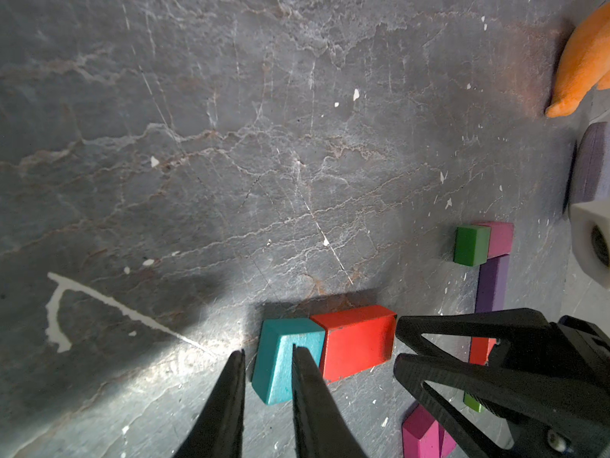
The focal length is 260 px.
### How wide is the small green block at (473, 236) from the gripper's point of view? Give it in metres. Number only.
0.028

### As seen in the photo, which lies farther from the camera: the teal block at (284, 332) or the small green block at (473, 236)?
small green block

